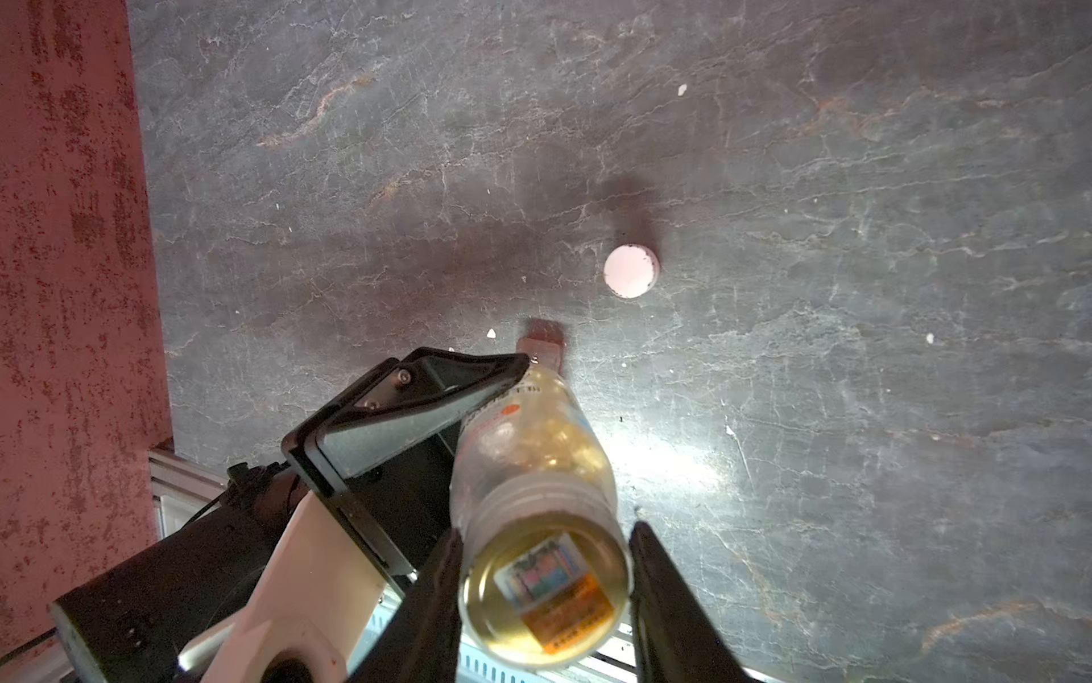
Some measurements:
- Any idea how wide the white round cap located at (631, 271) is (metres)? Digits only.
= 0.034
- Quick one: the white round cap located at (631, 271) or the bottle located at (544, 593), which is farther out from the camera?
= white round cap
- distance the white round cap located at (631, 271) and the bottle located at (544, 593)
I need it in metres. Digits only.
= 0.192
